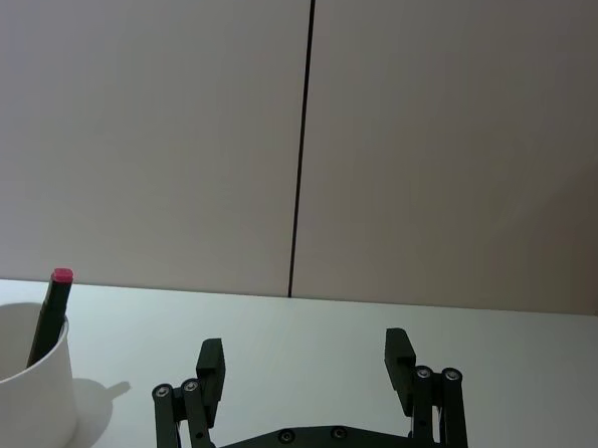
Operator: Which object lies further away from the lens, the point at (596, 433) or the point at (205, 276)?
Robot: point at (205, 276)
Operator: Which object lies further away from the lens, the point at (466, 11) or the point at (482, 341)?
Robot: point at (482, 341)
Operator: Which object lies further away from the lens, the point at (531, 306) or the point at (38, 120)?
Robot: point at (531, 306)
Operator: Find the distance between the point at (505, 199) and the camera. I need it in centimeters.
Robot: 44.9
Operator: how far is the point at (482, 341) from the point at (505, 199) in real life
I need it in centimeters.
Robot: 16.9
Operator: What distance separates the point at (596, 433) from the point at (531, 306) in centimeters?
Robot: 16.7
